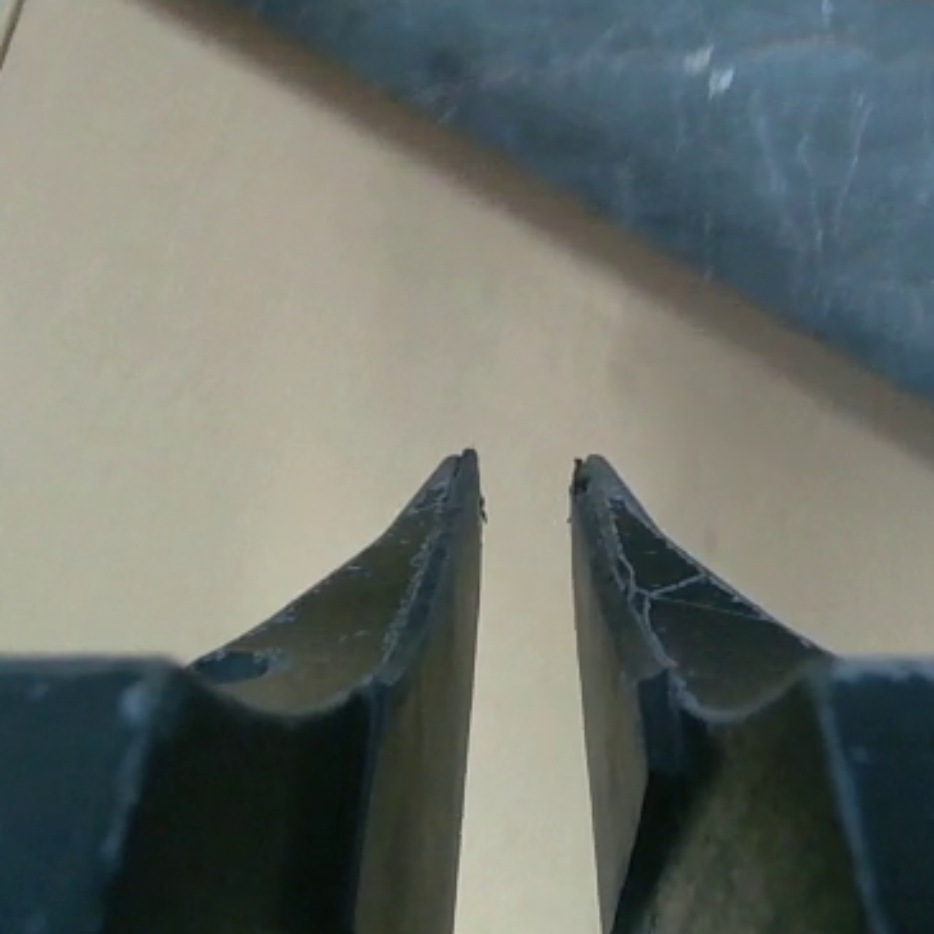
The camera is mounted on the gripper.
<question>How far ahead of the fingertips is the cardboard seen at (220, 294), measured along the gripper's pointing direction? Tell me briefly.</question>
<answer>Looks like 59 millimeters.</answer>
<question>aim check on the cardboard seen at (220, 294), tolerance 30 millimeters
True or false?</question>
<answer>False</answer>
